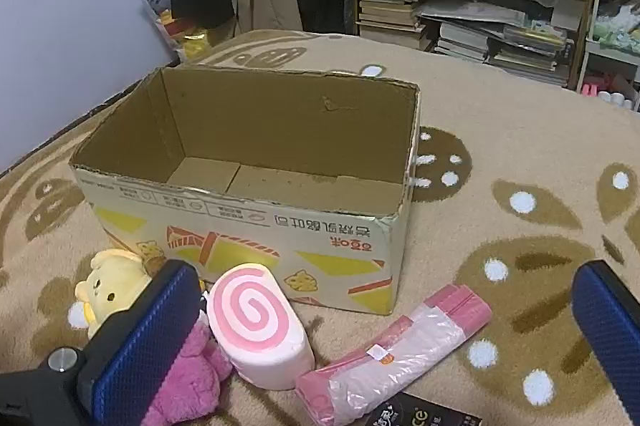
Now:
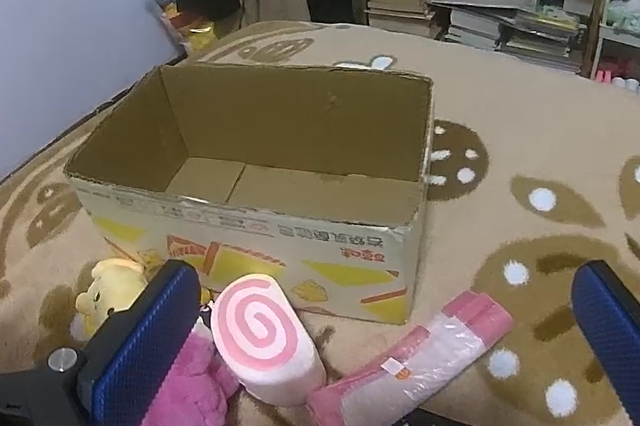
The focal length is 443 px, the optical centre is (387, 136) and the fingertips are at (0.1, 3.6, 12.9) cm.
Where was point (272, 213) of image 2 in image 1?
[269, 203]
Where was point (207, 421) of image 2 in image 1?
[201, 401]
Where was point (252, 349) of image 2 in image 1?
[246, 332]
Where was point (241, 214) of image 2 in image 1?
[239, 204]
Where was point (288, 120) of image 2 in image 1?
[283, 123]
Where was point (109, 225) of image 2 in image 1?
[110, 216]
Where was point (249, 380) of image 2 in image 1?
[241, 361]
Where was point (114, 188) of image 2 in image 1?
[118, 179]
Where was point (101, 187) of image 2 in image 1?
[106, 178]
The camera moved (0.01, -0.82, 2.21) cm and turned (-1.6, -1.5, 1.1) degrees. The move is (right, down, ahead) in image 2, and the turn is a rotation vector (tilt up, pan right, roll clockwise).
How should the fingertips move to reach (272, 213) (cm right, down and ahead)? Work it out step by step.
In image 1: (269, 203)
Lens distortion: small
With the camera's turn undone = (269, 203) rotated by (1.6, 1.5, -1.1) degrees = (283, 192)
Shift in y = 192 - 213 = -21 px
Pixels from centre = 192 - 136 = 56 px
Depth = (focal length * move down - pixels from centre * move ahead) / shift = (443 * (-0.82) - 56 * 2.21) / (-21) = (-363.26 - 123.76) / (-21) = -487.02 / (-21) = 23.2 cm
Right of the camera ~ -6.2 cm
Down from the camera ~ 4.2 cm
From the fingertips = (right, down, depth) - fingertips = (-6.2, 4.2, 23.2) - (0.1, 3.6, 12.9) = (-6.3, 0.6, 10.3) cm
Between the fingers? no
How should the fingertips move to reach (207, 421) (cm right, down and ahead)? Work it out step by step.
In image 1: (201, 401)
Lens distortion: too large to triangulate
Estimated depth ~ 19.9 cm
Right of the camera ~ -10.3 cm
Down from the camera ~ 16.3 cm
From the fingertips = (right, down, depth) - fingertips = (-10.3, 16.3, 19.9) - (0.1, 3.6, 12.9) = (-10.4, 12.7, 7.0) cm
Between the fingers? no
